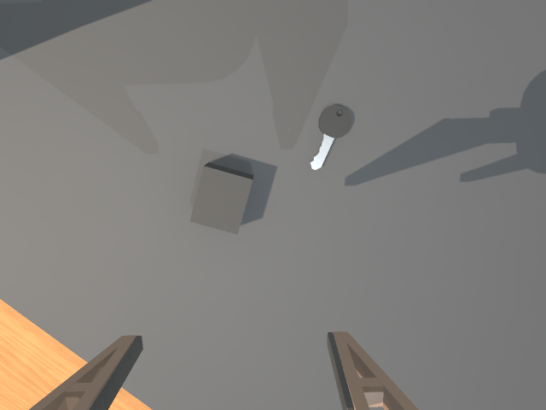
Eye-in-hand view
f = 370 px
How far into the scene is the block located at 221,197, counting from the camera? A rough figure will do. Answer: Somewhere near 21 centimeters.
What's the camera's distance to the spot at 215,314? A rough figure will do. Answer: Roughly 25 centimeters from the viewpoint.
The key located at 330,131 — depth? A rough figure will do. Answer: Its depth is about 22 centimeters.
Please give distance of the spot at 284,3 from the spot at 99,201. A rough figure will do. Answer: Estimated: 16 centimeters.
Can you measure the key located at 330,131 to the block located at 221,197? A rough figure will do. Answer: Looks like 8 centimeters.
At what distance from the camera does the spot at 99,201 appear? A rough figure will do. Answer: 23 centimeters, roughly.
